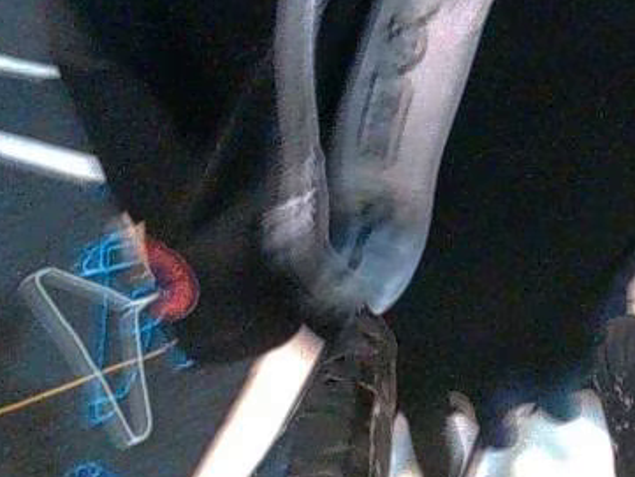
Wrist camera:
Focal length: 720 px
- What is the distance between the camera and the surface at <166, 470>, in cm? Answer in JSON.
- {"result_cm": 91.4}
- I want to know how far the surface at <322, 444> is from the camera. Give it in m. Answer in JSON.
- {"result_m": 0.074}
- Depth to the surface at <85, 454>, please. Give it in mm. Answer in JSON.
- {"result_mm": 954}
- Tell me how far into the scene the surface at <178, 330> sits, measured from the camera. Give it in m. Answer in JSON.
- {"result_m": 0.354}
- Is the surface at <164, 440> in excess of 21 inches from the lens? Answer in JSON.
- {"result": true}
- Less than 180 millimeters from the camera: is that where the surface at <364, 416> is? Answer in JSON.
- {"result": true}
